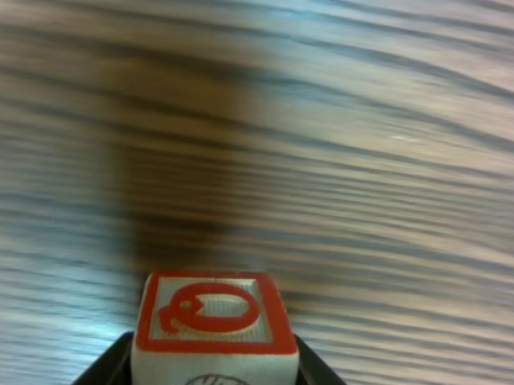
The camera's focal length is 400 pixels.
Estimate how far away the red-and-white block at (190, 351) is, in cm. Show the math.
Actual size: about 2.9 cm
Edges: (132, 351), (297, 351)
Size in the image = 297 - 132 = 165 px
Depth = focal length * actual size / size in the image = 400 * 2.9 / 165 = 7.0 cm
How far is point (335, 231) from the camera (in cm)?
9.4
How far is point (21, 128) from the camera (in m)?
0.085
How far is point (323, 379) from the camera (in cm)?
6.9
